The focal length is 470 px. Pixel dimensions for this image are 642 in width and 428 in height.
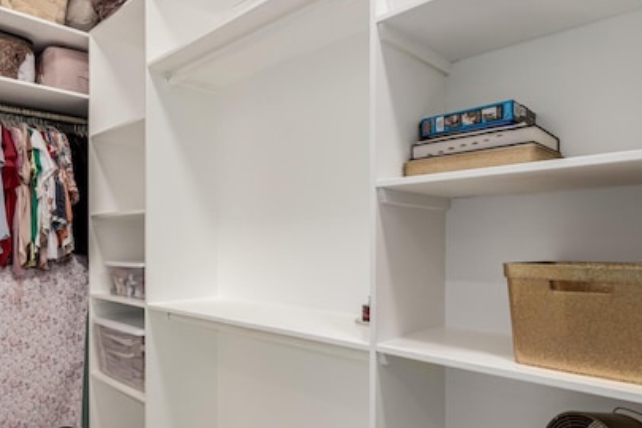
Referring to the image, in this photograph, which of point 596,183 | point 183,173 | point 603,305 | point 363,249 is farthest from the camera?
point 183,173

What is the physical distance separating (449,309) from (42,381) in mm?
1896

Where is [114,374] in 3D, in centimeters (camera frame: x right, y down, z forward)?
(-99, 77, 212)

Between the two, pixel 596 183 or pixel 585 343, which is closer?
pixel 585 343

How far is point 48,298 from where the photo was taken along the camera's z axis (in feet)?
6.96

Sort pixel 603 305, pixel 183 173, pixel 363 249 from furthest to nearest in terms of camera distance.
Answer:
pixel 183 173
pixel 363 249
pixel 603 305

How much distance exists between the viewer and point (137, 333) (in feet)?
6.34

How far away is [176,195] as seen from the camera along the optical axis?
1986 millimetres

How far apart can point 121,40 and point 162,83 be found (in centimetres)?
51

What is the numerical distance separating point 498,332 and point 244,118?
4.32 ft

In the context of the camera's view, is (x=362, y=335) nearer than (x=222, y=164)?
Yes

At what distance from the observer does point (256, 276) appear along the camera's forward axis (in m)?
1.97

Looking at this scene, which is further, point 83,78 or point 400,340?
point 83,78

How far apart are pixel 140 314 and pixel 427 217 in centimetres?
154

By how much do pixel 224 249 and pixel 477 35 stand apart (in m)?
1.32

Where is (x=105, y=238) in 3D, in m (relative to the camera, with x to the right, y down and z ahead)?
(-1.10, 0.12, 2.29)

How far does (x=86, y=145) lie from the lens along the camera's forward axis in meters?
2.36

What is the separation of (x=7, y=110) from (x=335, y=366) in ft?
6.34

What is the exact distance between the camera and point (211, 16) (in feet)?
6.64

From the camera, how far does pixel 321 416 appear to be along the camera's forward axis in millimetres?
1744

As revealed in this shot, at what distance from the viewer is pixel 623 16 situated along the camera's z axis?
1.21 meters

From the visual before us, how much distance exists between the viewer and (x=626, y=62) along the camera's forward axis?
3.95 ft

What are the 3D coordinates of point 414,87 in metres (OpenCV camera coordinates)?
(0.24, -0.33, 1.32)
